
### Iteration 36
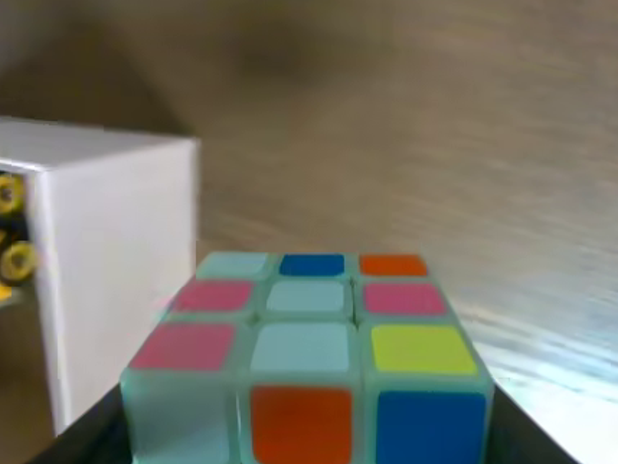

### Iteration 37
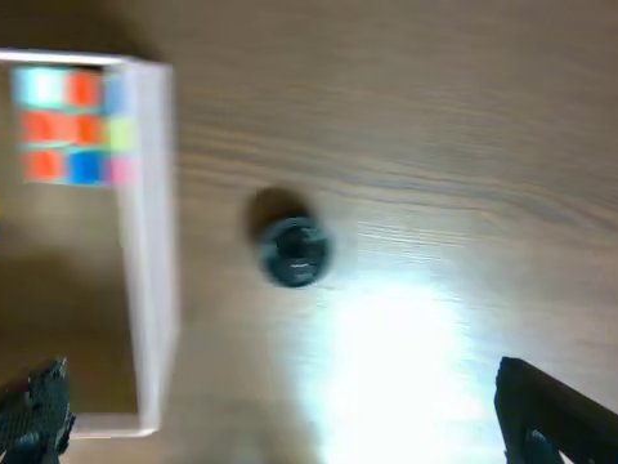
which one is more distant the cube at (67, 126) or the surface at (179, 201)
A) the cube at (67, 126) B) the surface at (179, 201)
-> B)
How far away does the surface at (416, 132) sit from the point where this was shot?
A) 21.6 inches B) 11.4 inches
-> B)
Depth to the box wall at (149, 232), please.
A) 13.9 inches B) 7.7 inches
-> B)
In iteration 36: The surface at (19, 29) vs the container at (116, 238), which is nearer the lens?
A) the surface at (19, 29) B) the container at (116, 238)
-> B)
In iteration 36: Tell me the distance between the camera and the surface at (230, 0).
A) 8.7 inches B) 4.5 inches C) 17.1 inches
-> A)
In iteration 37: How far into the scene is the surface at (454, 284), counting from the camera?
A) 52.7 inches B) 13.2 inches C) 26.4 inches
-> B)
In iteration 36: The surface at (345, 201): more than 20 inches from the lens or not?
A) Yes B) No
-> B)
